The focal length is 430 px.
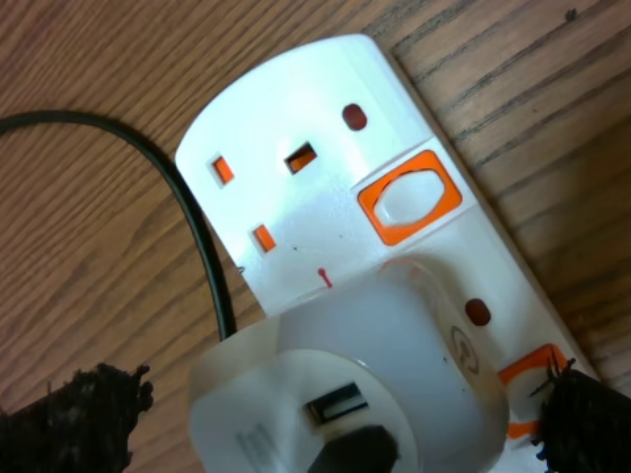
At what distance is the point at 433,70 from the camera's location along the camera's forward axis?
11.5cm

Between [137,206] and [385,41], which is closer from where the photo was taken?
[385,41]

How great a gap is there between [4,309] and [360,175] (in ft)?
0.690

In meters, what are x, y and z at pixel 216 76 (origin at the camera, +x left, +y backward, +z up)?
(0.033, -0.145, 0.054)

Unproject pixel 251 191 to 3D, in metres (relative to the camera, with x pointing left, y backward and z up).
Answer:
(0.017, -0.117, 0.012)

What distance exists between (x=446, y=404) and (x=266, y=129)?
0.253 feet

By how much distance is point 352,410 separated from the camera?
77mm

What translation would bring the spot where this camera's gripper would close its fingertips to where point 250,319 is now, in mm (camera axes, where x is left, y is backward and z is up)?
(30, -63, 4)

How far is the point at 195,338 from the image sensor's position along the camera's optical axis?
0.172m

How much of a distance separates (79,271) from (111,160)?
0.054m

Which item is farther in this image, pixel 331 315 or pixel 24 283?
pixel 24 283

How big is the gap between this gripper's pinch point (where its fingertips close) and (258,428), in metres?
0.020

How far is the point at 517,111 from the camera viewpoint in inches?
4.25

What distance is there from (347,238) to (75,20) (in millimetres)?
142

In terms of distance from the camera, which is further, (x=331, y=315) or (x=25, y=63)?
(x=25, y=63)

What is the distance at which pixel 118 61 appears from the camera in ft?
0.530

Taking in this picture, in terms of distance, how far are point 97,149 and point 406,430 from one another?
0.522 ft

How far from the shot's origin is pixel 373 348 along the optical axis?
74mm

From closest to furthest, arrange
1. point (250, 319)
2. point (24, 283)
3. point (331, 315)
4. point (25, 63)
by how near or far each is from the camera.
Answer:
point (331, 315), point (250, 319), point (25, 63), point (24, 283)

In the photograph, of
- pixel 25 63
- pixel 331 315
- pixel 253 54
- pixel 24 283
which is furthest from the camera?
pixel 24 283

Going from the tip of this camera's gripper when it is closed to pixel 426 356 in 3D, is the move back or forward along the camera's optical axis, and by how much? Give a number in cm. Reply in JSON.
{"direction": "back", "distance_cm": 2.3}

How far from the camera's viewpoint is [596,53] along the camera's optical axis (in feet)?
0.322

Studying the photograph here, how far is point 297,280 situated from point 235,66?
75 millimetres

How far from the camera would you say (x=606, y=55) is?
0.097 meters

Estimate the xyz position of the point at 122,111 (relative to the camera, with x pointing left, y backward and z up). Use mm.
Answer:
(72, -165, 47)

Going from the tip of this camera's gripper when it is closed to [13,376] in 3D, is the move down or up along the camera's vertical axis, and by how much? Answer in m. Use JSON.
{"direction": "down", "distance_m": 0.038}

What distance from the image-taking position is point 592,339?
0.361ft
